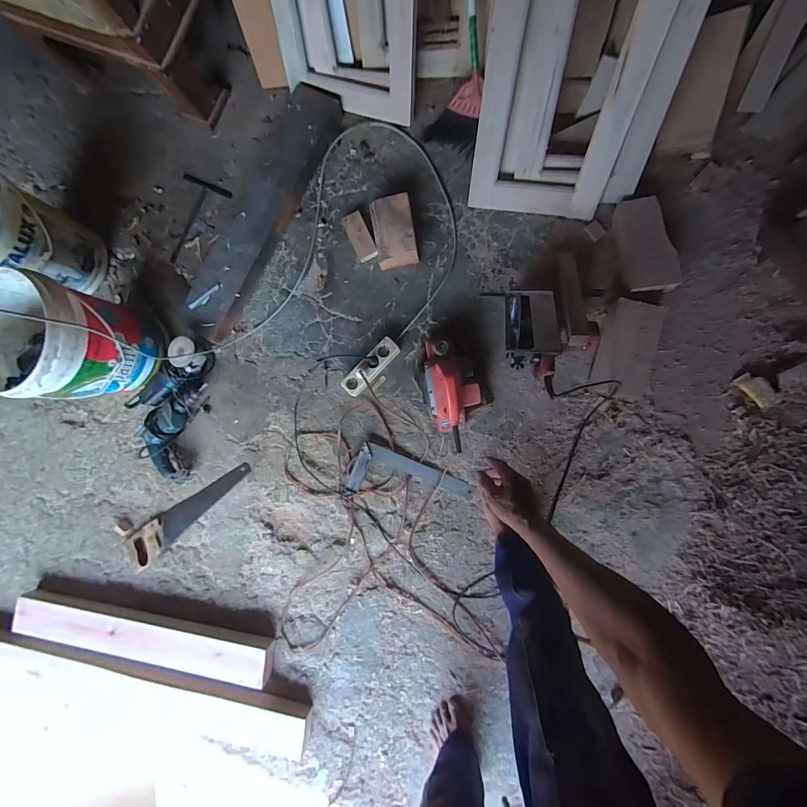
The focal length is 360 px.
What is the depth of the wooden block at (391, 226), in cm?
106.2
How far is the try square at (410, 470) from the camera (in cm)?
104.7
